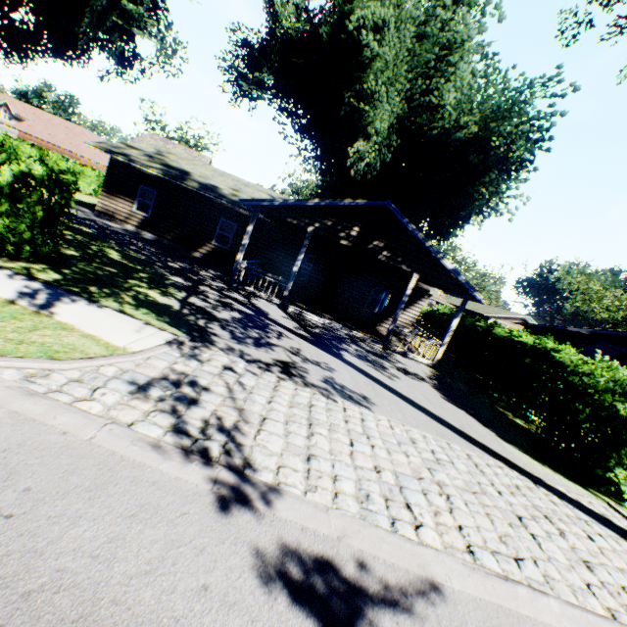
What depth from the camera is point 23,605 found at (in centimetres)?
186

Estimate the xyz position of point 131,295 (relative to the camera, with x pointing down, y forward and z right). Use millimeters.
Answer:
(-452, 7820, -4533)

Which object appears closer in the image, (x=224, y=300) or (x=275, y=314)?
(x=224, y=300)

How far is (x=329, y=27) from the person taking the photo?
806 inches

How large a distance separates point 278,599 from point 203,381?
323 centimetres

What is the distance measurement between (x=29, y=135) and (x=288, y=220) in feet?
192

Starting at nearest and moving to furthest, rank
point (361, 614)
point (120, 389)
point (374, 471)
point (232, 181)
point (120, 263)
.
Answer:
1. point (361, 614)
2. point (120, 389)
3. point (374, 471)
4. point (120, 263)
5. point (232, 181)

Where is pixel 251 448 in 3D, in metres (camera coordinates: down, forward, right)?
(1.72, 4.00, -0.79)

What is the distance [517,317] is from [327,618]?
5470 cm

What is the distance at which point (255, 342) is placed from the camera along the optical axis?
8102 millimetres

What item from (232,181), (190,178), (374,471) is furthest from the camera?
(232,181)

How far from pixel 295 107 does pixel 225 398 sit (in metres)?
29.0

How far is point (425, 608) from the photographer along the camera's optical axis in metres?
2.86

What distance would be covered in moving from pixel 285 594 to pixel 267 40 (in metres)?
31.6

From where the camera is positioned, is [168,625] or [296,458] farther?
[296,458]

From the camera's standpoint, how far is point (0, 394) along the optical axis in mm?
3281

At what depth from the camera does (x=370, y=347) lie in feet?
43.9

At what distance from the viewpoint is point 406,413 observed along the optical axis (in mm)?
7469

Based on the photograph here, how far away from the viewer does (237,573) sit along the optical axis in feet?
8.23

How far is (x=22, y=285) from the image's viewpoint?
18.7 ft

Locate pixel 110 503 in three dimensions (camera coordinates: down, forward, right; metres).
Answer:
(1.60, 2.65, -1.72)

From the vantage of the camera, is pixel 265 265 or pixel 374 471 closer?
pixel 374 471

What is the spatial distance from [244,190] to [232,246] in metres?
4.29
